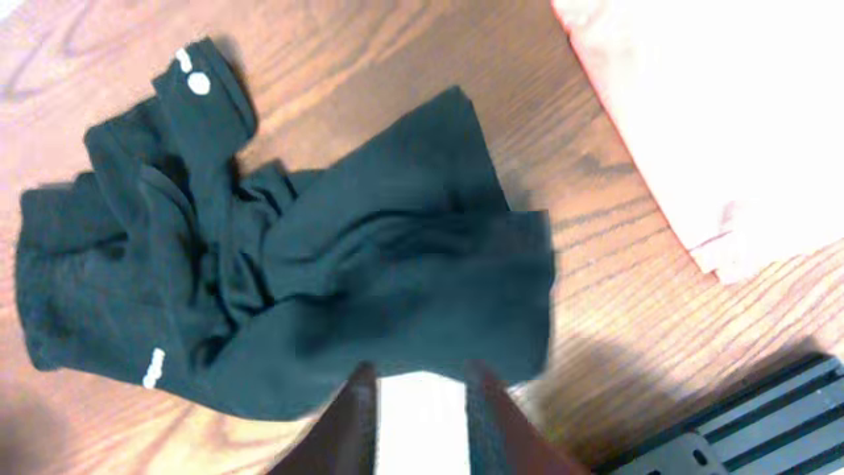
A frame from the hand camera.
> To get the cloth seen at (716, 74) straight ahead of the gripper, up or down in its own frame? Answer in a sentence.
In the gripper's frame, the vertical direction toward the cloth seen at (716, 74) is up.
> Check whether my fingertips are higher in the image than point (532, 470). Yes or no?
Yes.
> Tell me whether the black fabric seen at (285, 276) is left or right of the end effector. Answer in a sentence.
In the photo, the black fabric seen at (285, 276) is found to the left of the gripper.
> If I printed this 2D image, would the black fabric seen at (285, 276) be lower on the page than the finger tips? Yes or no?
No.
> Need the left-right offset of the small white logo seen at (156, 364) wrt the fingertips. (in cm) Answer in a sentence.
Taken left-right from the claw, the small white logo seen at (156, 364) is located 24.1 cm left.
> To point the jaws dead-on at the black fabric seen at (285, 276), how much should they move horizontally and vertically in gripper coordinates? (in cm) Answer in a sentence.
The in-plane displacement from the gripper axis to the black fabric seen at (285, 276) amounts to 11.6 cm left and 11.4 cm down.
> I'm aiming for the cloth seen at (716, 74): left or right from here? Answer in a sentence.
With the gripper as reference, the cloth seen at (716, 74) sits to the right.
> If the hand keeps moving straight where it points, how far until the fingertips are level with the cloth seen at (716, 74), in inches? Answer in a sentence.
Along where the gripper points, the separation between its tips and the cloth seen at (716, 74) is 11.3 in.
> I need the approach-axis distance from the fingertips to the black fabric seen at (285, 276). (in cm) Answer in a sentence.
The approach-axis offset between the TCP and the black fabric seen at (285, 276) is 24.8 cm.
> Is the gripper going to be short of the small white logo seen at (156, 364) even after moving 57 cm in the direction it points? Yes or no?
no
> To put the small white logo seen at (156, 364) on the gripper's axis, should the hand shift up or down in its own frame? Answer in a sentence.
In the tool frame, pointing straight at the small white logo seen at (156, 364) requires the gripper to move down.
